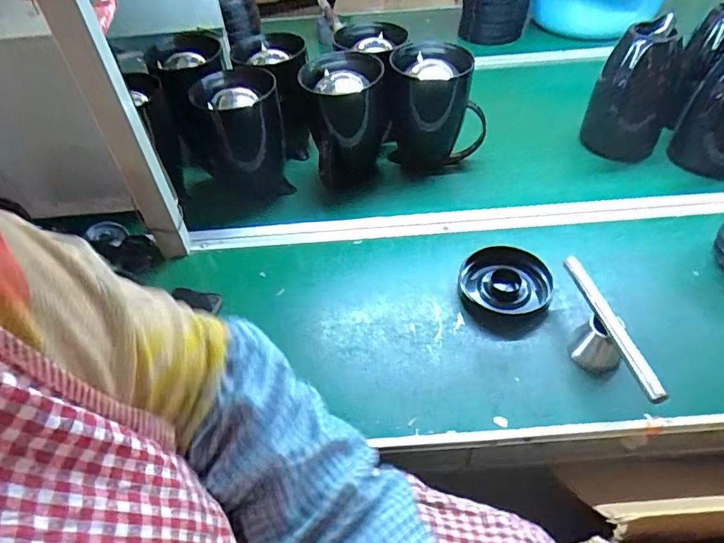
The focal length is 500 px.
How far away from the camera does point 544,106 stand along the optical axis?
1059 mm

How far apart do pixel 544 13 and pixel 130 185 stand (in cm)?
107.3

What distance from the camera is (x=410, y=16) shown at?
1.363 metres

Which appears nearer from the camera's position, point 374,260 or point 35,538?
point 35,538

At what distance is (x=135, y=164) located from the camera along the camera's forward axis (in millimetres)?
645

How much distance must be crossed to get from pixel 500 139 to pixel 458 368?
19.56 inches

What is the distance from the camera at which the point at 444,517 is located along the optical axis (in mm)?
407

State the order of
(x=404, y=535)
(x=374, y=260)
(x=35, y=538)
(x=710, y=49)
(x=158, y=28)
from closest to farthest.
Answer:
(x=35, y=538), (x=404, y=535), (x=374, y=260), (x=710, y=49), (x=158, y=28)

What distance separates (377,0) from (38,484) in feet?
6.849

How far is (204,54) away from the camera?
82.5 cm

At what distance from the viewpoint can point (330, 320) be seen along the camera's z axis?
66.9 cm

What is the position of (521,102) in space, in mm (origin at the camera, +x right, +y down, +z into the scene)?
(334, -354, 1039)

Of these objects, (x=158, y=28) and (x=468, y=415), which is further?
(x=158, y=28)

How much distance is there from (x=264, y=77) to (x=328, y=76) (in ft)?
0.324

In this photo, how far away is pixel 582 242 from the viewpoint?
74.3cm

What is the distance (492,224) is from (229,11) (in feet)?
2.470

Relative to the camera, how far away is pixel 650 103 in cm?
85.2

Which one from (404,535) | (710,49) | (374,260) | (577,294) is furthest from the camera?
(710,49)

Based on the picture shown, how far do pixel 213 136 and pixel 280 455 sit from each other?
2.007ft

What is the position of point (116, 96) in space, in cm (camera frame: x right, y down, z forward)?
(-28.6, -20.4, 57.8)

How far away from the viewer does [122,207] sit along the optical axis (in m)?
0.717

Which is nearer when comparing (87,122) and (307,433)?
(307,433)

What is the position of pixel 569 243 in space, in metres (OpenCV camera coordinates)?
(0.308, -0.041, 0.735)
